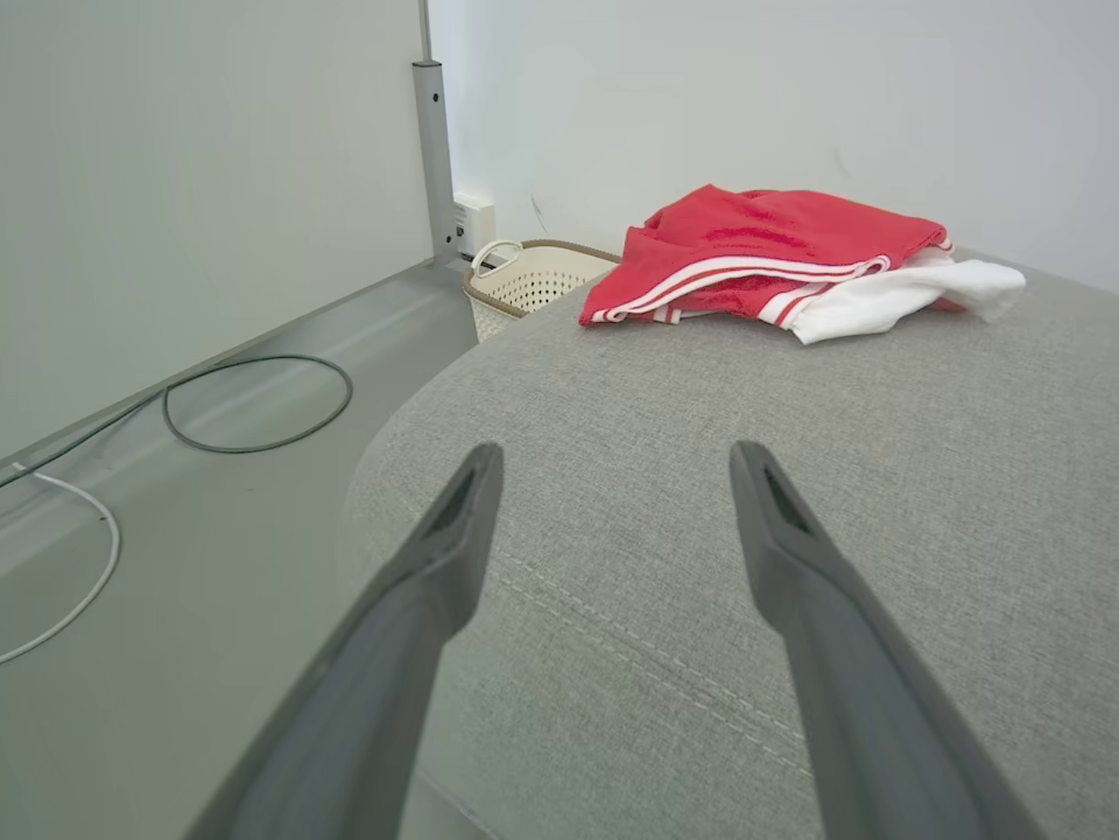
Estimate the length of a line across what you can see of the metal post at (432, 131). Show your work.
Physical size ≈ 31.4 cm
Edge pixels: (426, 61), (445, 262)
Size in the image = √((445 − 426)² + (262 − 61)²) = 202 px
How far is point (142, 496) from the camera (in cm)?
64.8
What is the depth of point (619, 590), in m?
0.208
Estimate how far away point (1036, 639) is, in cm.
18.7
